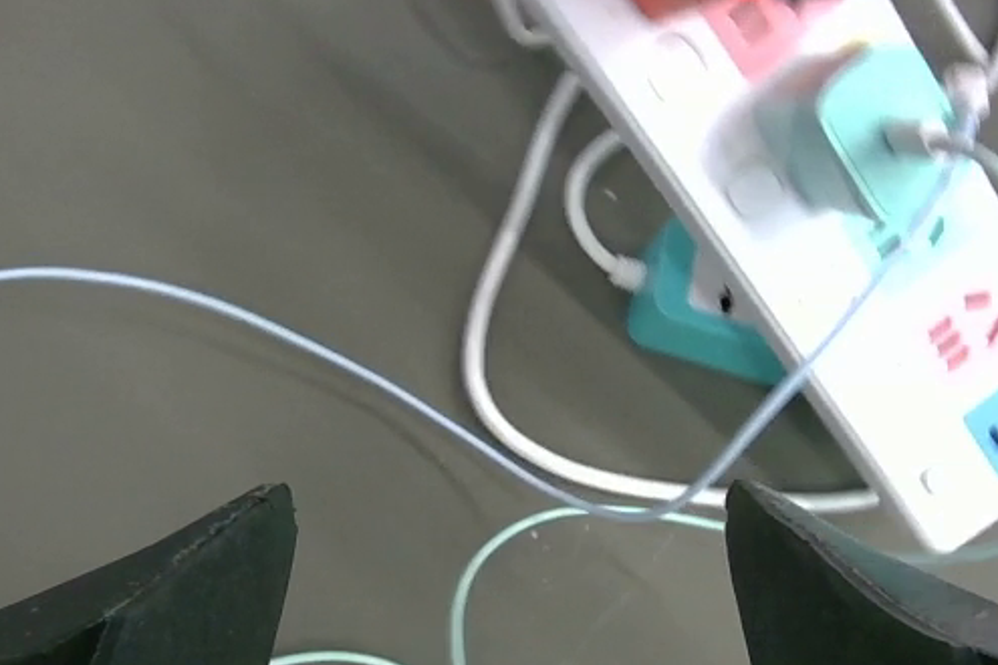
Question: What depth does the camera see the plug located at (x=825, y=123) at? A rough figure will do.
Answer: 19 centimeters.

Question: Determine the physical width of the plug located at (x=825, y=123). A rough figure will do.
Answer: 4 centimeters.

